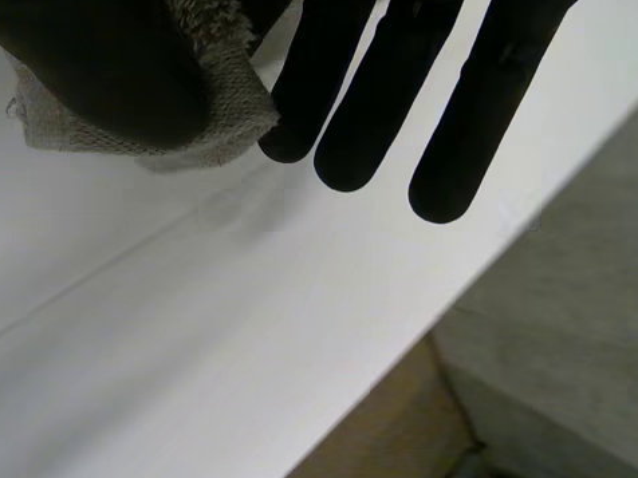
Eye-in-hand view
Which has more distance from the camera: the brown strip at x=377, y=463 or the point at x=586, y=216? That's the brown strip at x=377, y=463.
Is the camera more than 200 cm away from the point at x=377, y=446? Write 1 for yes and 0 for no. 0
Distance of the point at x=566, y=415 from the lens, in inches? Its depth is about 45.3 in.
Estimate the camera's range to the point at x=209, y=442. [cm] That's 22.6 cm.
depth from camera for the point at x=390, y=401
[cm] 125.0 cm or so.
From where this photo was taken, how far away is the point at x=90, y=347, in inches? 7.4 in from the camera.
